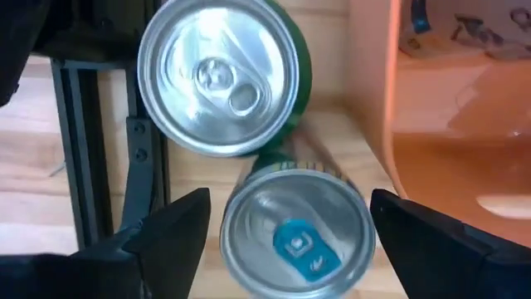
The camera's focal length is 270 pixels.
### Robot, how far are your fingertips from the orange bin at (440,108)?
about 6.2 inches

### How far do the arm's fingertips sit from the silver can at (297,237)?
about 0.8 inches

